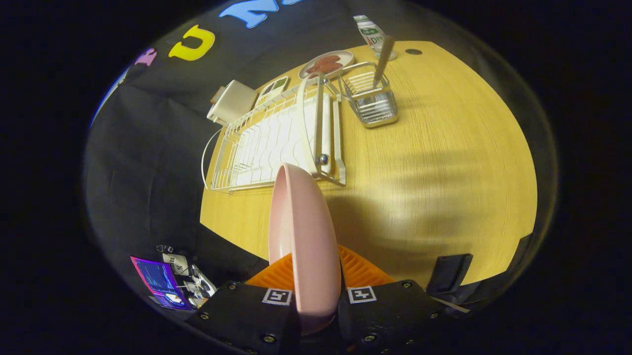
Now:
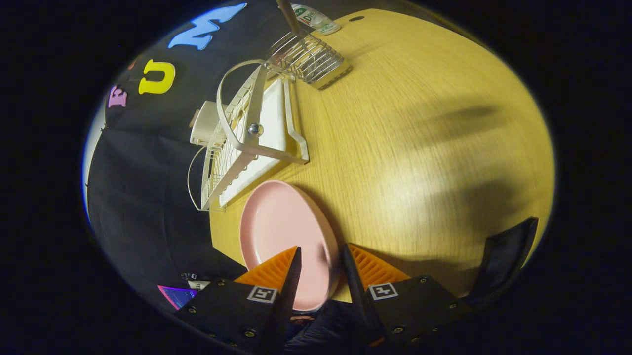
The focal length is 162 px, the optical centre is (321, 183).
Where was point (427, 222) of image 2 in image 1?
[410, 241]
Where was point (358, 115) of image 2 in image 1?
[391, 166]
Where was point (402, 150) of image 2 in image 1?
[410, 200]
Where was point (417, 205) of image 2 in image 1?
[408, 231]
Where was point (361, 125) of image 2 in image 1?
[391, 175]
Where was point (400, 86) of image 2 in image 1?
[426, 155]
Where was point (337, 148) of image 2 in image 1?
[370, 183]
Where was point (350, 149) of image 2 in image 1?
[379, 187]
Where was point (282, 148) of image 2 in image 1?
[328, 170]
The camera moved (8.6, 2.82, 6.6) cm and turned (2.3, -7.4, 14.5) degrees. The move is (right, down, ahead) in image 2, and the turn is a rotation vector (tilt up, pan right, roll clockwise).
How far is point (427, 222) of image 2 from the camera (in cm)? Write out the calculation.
Match in image 1: (410, 241)
Lens distortion: too large to triangulate
Estimated depth ≈ 9.3 cm
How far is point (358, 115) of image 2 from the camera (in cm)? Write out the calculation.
Match in image 1: (391, 166)
Lens distortion: too large to triangulate
Estimated depth ≈ 14.6 cm
